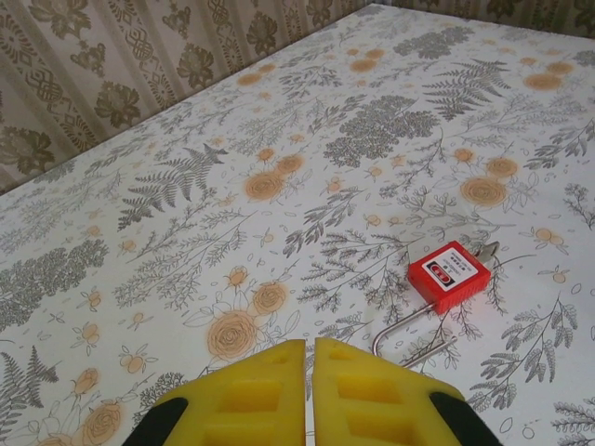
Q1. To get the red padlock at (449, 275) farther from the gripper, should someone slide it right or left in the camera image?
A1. right

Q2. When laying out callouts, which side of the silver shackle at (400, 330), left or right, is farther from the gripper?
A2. right

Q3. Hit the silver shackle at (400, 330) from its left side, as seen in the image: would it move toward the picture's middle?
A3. no

